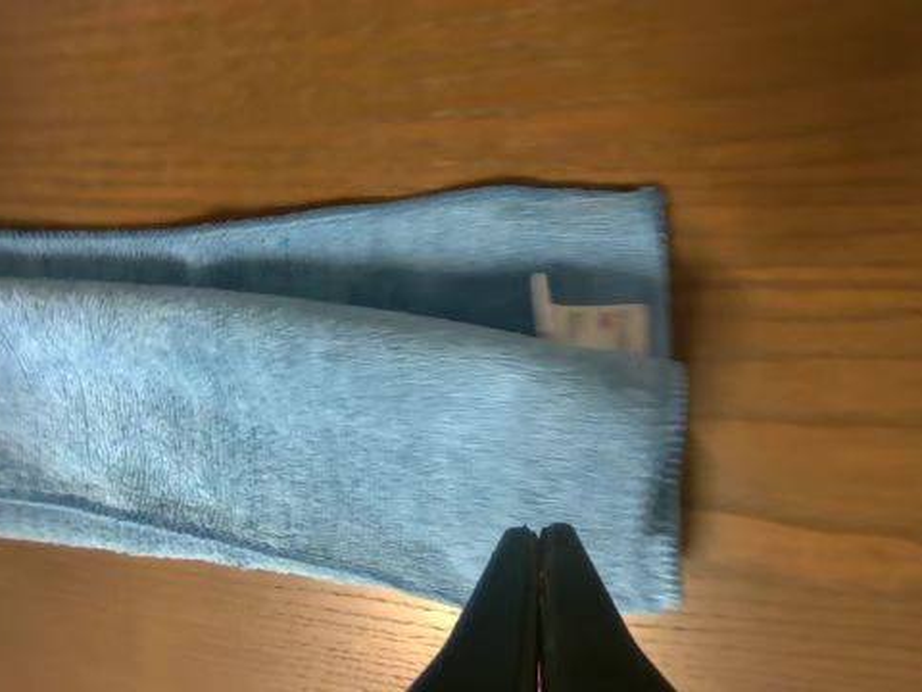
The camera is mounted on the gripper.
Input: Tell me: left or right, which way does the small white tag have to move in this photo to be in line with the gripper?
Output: Left
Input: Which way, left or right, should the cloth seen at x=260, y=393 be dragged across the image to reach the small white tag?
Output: Right
